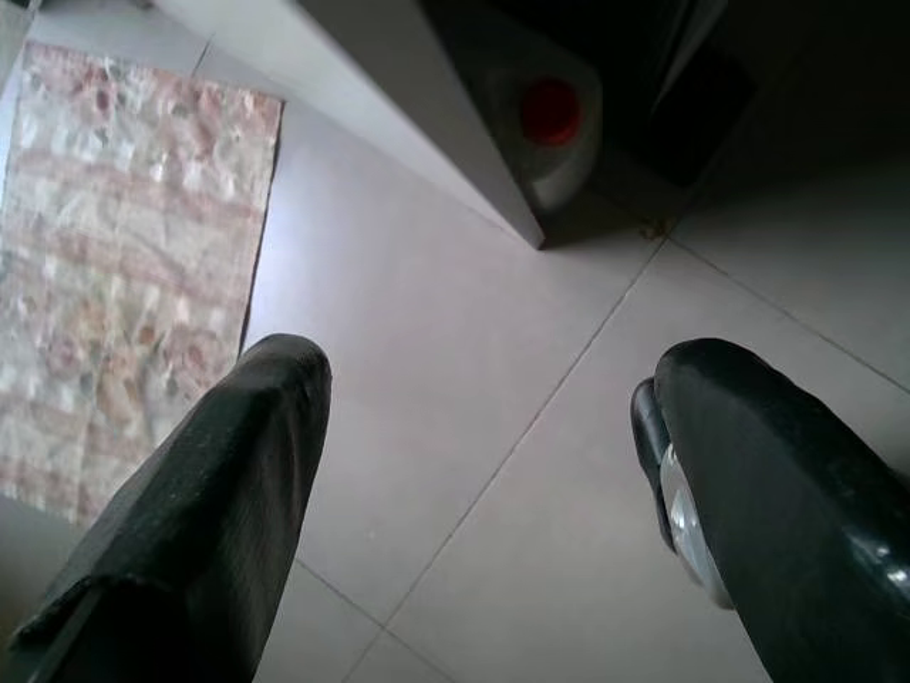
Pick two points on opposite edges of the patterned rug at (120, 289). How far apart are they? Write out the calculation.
Actual size ≈ 62.4 cm
Endpoints: (84, 524), (155, 70)
Size in the image = √((155 − 84)² + (524 − 70)²) = 460 px
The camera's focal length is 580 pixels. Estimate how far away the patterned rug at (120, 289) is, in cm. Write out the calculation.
Depth = focal length × actual size / size in the image = 580 × 62.4 / 460 = 78.7 cm
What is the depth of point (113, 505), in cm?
6.0
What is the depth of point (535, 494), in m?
0.670
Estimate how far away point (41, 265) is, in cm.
77.9
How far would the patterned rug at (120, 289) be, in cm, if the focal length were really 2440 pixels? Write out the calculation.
Depth = focal length × actual size / size in the image = 2440 × 62.4 / 460 = 331.0 cm
